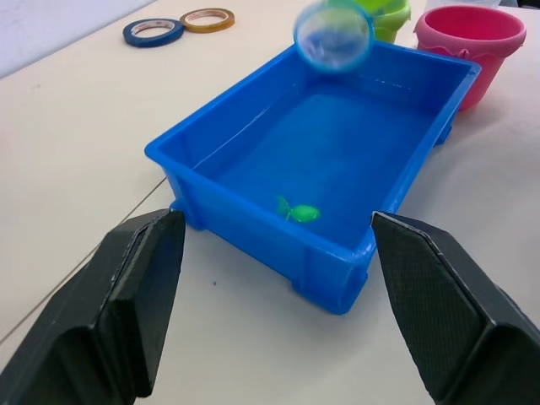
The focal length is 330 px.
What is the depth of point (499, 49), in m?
0.317
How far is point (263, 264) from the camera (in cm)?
24.6
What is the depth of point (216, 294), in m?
0.232
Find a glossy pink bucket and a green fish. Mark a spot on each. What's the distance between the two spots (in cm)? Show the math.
Glossy pink bucket: at (495, 29), depth: about 36.3 cm
Green fish: at (302, 214), depth: about 26.3 cm
Gap in the image plane: about 30.3 cm
Depth gap = 36.3 - 26.3 = 10.0 cm
Total distance = sqrt(gap in the image plane^2 + depth gap^2) = sqrt(30.3^2 + 10.0^2) = 31.9 cm
